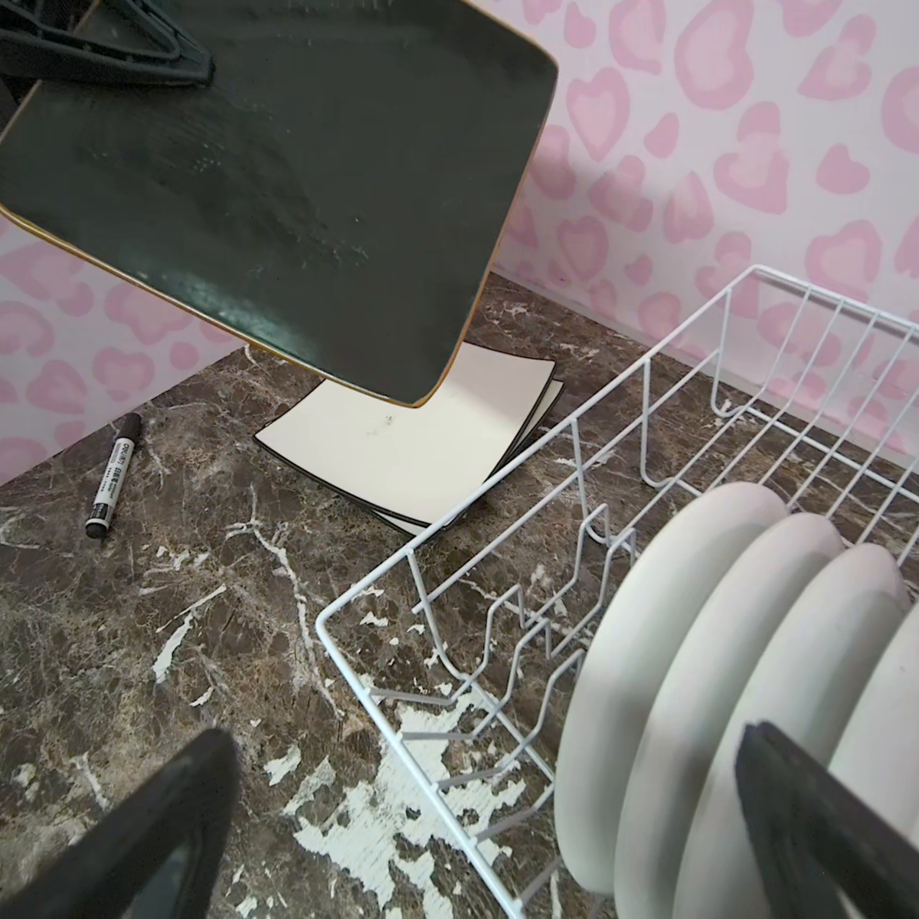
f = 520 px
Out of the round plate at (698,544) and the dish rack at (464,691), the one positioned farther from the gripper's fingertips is the dish rack.
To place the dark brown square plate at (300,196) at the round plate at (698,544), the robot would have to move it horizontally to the right in the image.
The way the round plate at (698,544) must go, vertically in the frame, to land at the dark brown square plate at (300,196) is up.
